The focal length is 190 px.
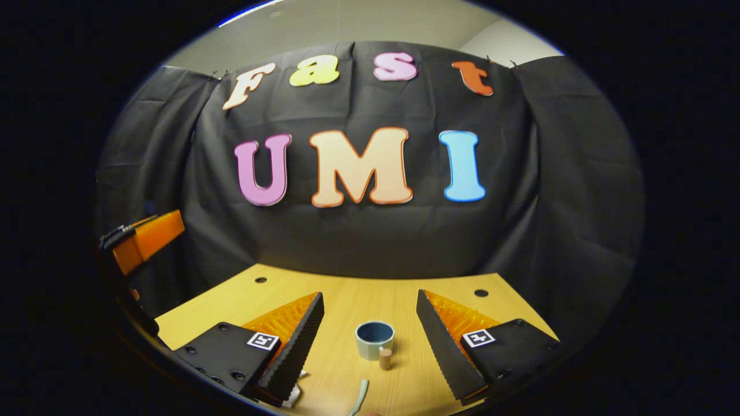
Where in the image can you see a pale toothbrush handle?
(360,397)

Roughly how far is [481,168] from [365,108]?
0.536m

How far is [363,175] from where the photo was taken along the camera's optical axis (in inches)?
26.34

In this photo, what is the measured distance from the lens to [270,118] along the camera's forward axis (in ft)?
1.911

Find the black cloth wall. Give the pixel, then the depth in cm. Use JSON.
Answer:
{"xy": [370, 243], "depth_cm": 70.3}

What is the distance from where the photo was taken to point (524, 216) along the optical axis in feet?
2.057

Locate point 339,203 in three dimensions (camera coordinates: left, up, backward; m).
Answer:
(0.119, 0.038, -0.681)

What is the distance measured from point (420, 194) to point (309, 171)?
1.392 feet

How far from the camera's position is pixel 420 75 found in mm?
608

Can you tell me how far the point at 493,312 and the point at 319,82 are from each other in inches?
46.15

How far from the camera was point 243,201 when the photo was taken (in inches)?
25.81

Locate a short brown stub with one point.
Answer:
(385, 357)

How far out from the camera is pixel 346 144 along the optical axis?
2.125 ft

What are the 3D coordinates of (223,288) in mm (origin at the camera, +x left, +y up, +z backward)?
(650, -377, -550)

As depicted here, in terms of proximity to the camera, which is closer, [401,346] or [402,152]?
[401,346]

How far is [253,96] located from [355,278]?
40.92 inches

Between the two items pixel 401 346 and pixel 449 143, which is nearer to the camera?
pixel 401 346

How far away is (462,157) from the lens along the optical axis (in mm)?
624

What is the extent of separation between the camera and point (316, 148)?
0.630 m
